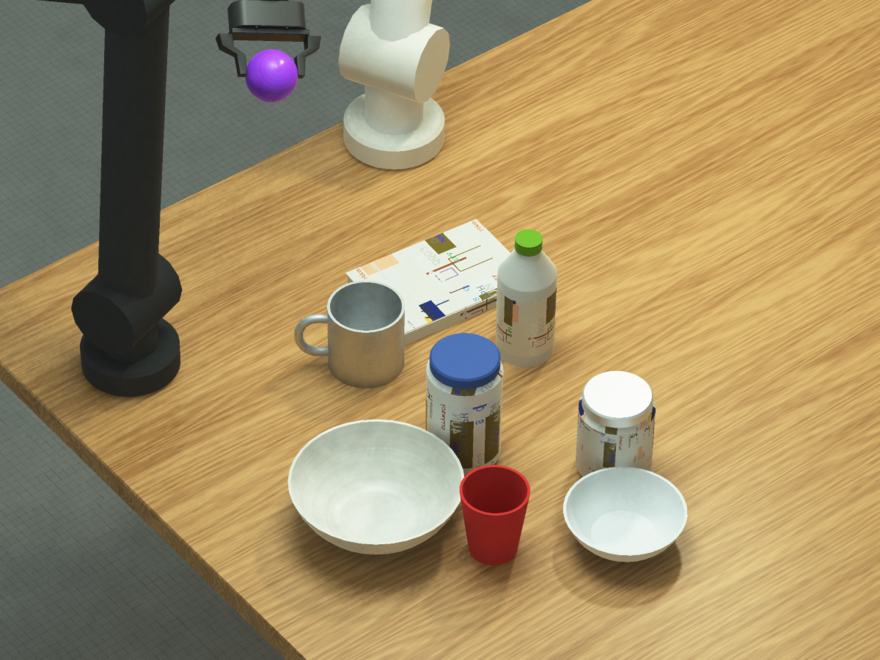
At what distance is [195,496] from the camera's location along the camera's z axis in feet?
12.031

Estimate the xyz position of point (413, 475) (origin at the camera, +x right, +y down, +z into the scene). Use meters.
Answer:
(-0.028, 0.154, 3.671)

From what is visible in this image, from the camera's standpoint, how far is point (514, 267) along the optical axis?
374.5 centimetres

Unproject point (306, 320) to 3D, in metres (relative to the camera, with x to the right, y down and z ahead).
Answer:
(-0.145, -0.010, 3.769)

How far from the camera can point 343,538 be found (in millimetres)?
3544

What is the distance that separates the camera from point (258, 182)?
13.275 feet

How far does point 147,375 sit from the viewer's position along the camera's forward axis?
3758mm

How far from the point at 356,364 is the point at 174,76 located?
1.559 metres

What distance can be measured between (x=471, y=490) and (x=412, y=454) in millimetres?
111

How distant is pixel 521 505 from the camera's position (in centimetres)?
354.3

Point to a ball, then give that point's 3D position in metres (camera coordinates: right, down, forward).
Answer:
(271, 75), at (-0.179, -0.270, 3.695)

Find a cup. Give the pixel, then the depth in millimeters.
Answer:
[493, 512], 3617 millimeters

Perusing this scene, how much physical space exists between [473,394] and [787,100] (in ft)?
2.501

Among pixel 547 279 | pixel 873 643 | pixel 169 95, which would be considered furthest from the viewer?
pixel 169 95

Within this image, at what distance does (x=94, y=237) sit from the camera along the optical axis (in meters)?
4.964

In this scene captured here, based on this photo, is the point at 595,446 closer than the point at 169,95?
Yes

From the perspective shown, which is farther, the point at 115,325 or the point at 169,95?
the point at 169,95

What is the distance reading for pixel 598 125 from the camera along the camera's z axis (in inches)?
162.68

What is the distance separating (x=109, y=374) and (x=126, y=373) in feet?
0.061
